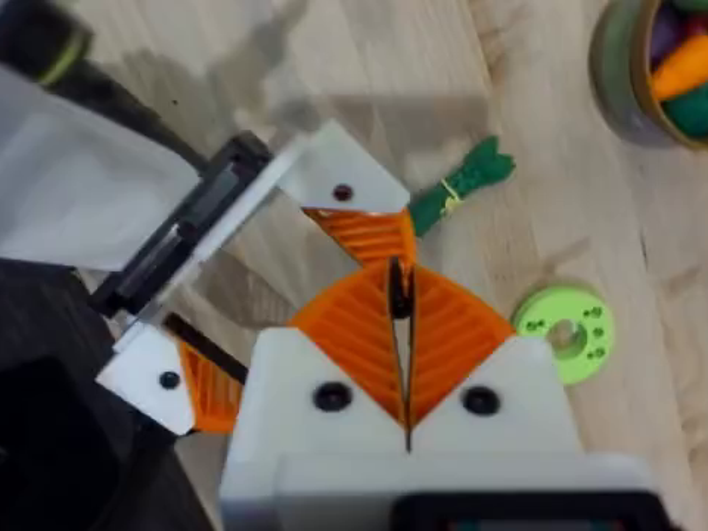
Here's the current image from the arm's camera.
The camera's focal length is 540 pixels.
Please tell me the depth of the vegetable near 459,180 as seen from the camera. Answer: Maybe 16.3 in.
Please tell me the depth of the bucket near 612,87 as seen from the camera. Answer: Maybe 14.8 in.
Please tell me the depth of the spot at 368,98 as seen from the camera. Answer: Maybe 16.2 in.
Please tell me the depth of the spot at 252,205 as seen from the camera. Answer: Maybe 9.4 in.
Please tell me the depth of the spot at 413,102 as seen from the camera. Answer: Maybe 16.3 in.
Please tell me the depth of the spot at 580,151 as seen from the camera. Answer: Maybe 16.9 in.
